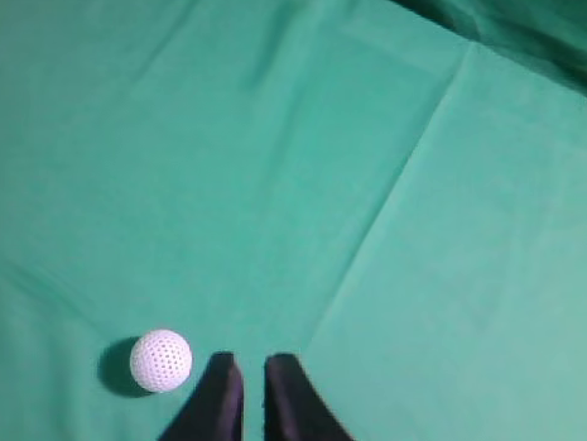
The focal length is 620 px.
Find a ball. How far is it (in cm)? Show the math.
Location: (159, 355)
Endpoints: (160, 330), (160, 392)
Span in the image = 392 − 330 = 62 px
Actual span ≈ 3.9 cm
Distance from the camera = focal length × actual span / span in the image = 620 × 3.9 / 62 = 39.0 cm
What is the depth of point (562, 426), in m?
0.43
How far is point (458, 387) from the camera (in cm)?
43.4
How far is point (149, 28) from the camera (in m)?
0.54
